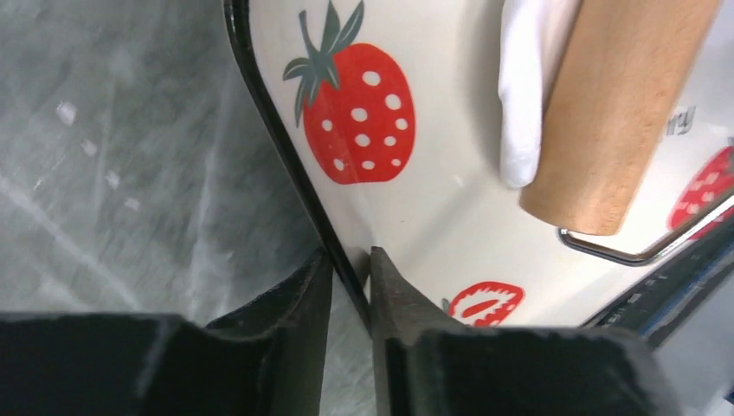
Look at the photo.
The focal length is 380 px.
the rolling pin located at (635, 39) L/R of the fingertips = right
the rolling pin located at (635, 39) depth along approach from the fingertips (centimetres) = 3.7
